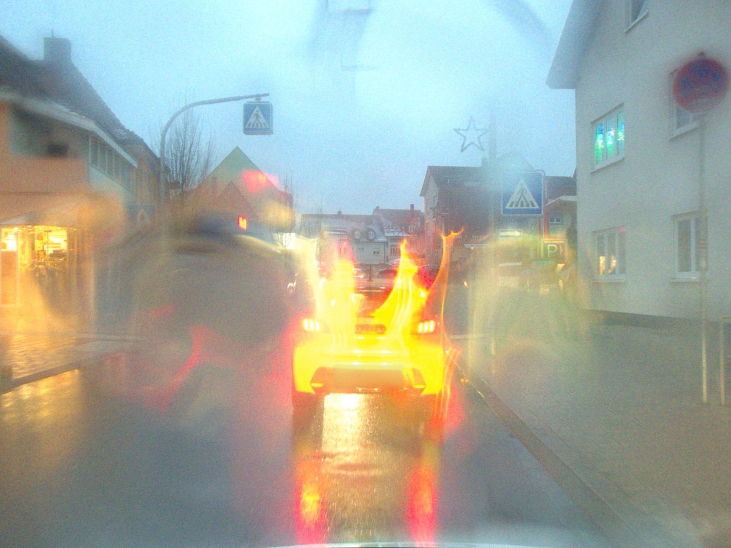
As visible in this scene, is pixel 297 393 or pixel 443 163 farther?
pixel 443 163

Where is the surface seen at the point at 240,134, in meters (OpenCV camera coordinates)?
(-3.33, -3.53, 19.63)

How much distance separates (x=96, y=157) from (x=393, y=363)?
27716 millimetres

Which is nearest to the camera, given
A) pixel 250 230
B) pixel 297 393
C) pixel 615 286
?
pixel 297 393

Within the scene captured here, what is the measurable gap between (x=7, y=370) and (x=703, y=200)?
40.2 ft

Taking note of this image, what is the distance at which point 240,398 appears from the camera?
895cm

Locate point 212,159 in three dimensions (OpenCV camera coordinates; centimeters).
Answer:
(-502, -358, 2428)

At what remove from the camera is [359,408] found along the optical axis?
24.8 feet

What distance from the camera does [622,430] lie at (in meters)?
6.99

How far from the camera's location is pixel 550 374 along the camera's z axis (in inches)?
424

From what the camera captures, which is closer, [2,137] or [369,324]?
[369,324]

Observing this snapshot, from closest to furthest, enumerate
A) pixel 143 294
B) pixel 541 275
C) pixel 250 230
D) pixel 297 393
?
pixel 297 393 < pixel 541 275 < pixel 143 294 < pixel 250 230

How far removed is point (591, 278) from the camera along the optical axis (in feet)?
64.2

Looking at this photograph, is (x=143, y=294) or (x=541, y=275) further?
(x=143, y=294)

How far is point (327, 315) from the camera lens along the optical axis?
7700 millimetres

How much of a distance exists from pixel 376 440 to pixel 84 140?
2572 centimetres

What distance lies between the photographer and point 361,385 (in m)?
7.57

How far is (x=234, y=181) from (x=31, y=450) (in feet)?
233

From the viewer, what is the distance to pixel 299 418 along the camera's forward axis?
303 inches

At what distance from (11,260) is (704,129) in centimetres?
2127

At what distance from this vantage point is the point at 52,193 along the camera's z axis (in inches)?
1004

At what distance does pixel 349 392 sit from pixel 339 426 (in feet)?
1.10

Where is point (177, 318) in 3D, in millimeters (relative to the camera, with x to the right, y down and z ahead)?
(-5898, 1319, 23193)
